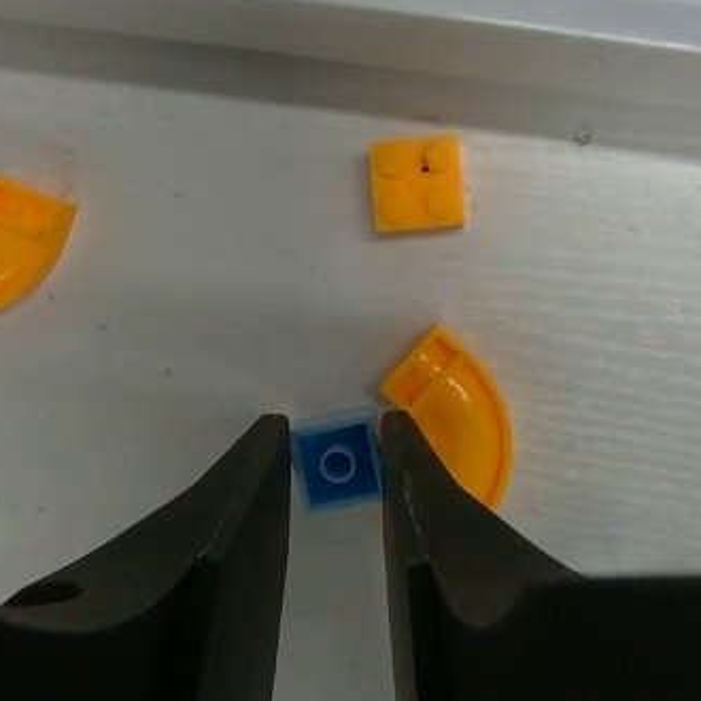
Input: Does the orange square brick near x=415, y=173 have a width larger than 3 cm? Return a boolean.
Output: false
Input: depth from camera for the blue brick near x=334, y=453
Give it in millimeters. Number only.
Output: 152
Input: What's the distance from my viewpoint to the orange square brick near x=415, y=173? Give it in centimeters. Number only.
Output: 14.6
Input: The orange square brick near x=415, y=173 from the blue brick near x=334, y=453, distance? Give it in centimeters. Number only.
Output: 5.2
